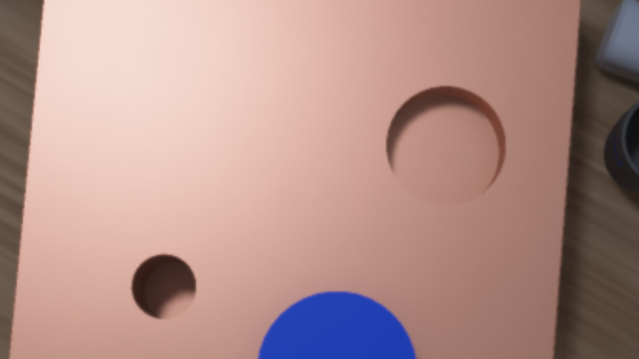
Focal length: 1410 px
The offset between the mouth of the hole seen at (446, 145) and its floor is 1.5 cm.
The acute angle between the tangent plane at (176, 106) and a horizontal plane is 0 degrees.
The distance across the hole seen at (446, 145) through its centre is 3.5 cm.
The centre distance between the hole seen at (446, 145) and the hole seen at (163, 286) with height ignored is 9.2 cm.
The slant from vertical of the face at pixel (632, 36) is 90 degrees.
